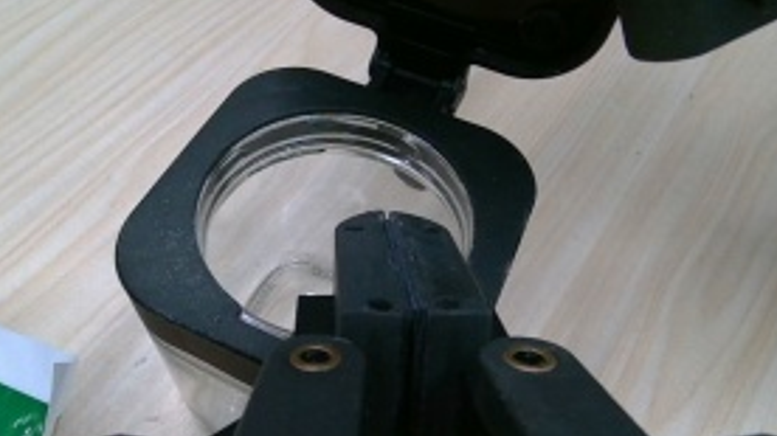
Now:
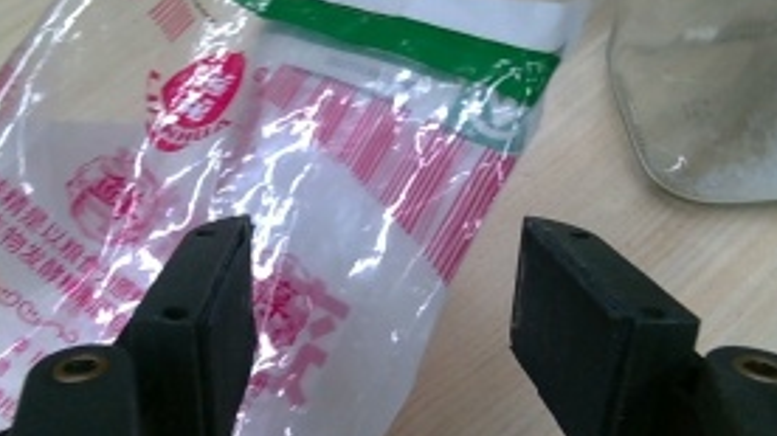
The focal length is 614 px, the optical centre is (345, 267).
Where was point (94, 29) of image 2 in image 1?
out of view
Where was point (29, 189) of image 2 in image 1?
out of view
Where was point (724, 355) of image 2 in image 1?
on the gripper
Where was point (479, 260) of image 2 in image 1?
out of view
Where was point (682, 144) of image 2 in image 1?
hidden
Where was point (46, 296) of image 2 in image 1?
out of view
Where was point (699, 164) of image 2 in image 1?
hidden
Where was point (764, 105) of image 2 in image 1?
hidden
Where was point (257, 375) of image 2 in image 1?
out of view
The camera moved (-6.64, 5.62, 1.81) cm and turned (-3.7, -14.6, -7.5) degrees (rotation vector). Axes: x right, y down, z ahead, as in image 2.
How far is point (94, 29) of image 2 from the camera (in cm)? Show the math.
Same point in image 1: out of view, so can't triangulate
Depth: about 13.3 cm
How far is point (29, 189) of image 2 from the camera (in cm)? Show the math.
Same point in image 1: out of view, so can't triangulate
Depth: about 12.6 cm
